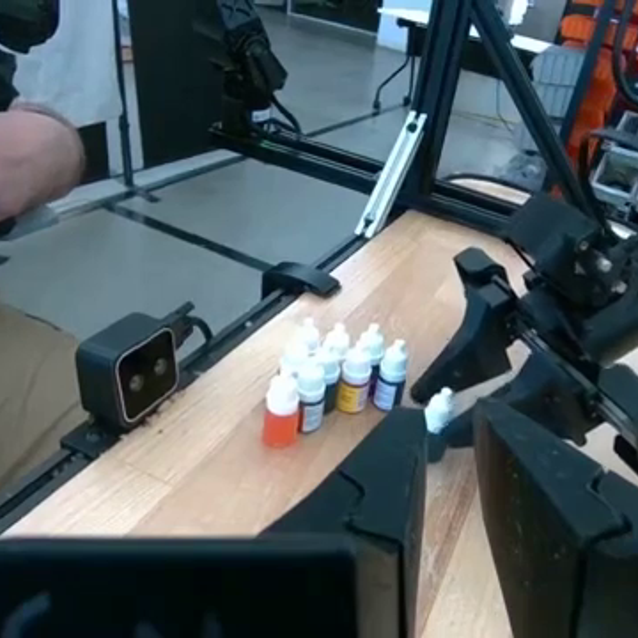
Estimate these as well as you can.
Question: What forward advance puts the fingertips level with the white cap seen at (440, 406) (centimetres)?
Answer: 18.5 centimeters.

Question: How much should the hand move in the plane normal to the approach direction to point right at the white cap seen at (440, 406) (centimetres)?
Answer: Right: 1.5 centimeters, down: 10.0 centimeters.

